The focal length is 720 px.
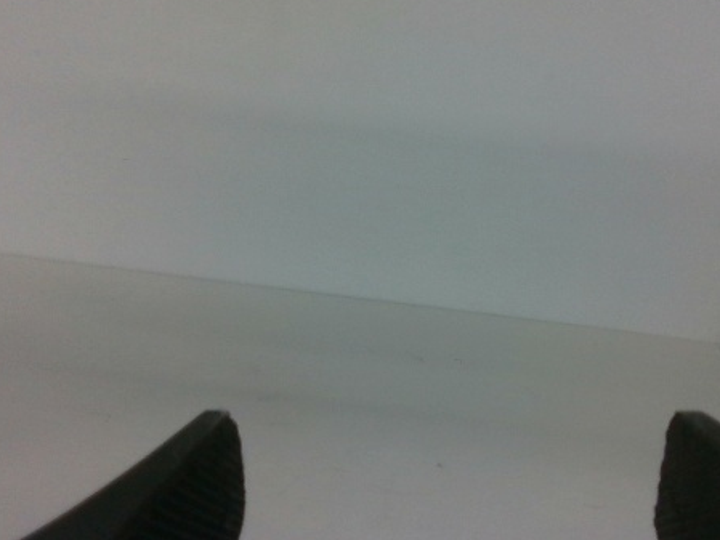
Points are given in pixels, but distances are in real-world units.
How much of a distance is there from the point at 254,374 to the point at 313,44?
0.879ft

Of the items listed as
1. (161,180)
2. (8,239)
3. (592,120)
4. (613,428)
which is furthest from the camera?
(8,239)

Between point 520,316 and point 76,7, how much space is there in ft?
1.52

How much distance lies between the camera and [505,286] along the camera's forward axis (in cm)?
65.1

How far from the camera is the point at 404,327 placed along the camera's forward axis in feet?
2.08

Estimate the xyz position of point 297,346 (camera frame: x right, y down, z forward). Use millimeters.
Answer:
(-51, 63, 598)

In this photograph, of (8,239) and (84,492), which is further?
(8,239)

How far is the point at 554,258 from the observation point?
0.63 metres

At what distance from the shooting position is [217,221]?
0.68m

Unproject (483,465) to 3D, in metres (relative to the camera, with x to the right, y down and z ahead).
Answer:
(0.082, 0.130, 0.478)

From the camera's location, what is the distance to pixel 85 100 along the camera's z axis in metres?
0.65

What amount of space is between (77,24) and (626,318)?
536 mm

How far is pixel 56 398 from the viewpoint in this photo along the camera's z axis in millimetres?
528

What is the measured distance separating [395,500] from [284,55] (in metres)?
0.36

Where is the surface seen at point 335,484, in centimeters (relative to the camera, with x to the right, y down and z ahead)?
(-1.5, 13.4, 45.8)

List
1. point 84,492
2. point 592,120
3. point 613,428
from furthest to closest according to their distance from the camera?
point 592,120
point 613,428
point 84,492

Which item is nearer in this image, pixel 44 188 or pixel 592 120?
pixel 592 120

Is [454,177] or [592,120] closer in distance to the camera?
[592,120]

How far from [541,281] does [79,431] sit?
15.27 inches

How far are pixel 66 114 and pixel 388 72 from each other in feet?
0.95

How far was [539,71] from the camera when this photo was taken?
22.34 inches

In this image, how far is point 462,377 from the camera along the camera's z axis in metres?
0.57

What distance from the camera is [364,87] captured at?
60.0 cm
